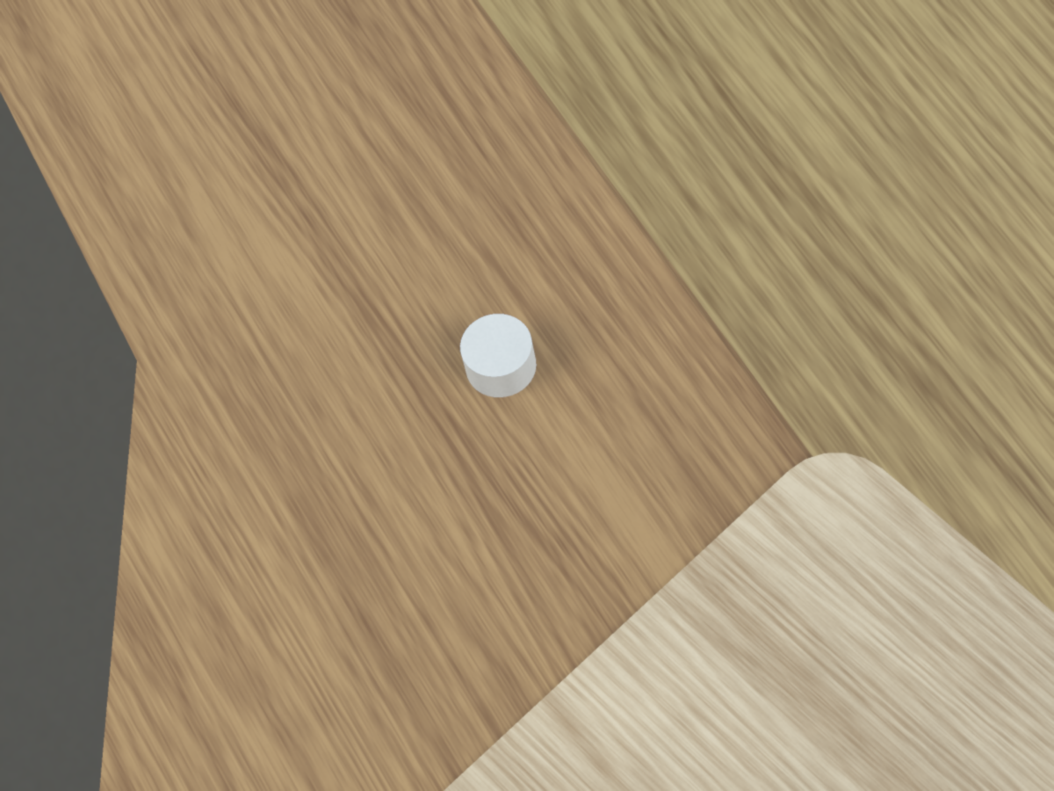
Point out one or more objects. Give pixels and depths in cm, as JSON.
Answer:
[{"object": "cap", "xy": [498, 355], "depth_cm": 63.4}]

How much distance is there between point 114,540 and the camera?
18.70 inches

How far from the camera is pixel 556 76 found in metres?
1.671

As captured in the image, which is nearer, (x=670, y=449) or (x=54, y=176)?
(x=670, y=449)

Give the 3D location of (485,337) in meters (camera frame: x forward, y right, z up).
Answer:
(0.637, -0.011, 0.016)

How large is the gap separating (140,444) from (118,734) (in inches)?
3.25

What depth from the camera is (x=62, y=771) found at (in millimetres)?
432

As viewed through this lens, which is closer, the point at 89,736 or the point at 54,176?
the point at 89,736

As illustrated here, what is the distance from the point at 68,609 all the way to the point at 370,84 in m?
0.288

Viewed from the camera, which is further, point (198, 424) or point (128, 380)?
point (198, 424)

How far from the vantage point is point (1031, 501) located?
1.482 m

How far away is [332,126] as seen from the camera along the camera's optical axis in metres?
0.690

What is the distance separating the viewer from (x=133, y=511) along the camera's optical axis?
63.7 centimetres

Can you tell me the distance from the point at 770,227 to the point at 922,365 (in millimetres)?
143

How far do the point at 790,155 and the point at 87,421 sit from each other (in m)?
1.202

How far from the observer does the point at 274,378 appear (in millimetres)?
652

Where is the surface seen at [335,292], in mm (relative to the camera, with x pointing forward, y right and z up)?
(663, -53, 29)

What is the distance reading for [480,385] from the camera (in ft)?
2.095
